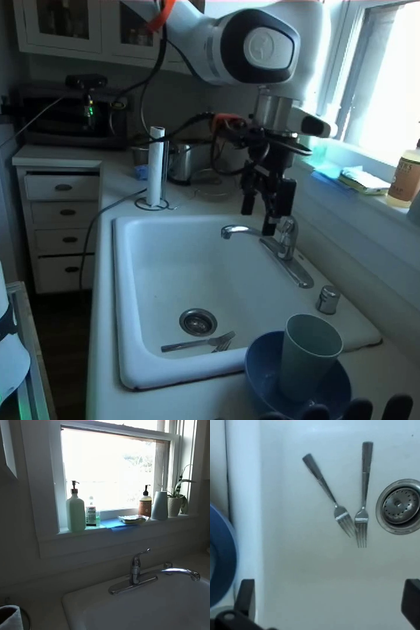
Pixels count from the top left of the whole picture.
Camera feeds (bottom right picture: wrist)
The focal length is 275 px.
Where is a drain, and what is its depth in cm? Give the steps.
Position in the image: (402, 506)
Edge pixels: (404, 479), (404, 533)
Apparent size = 533 - 479 = 54 px
Physical size ≈ 11.2 cm
Distance = focal length × physical size / apparent size = 275 × 11.2 / 54 = 57.0 cm
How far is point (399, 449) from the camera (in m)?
0.529
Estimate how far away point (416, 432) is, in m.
0.517
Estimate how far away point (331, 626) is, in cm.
63.2
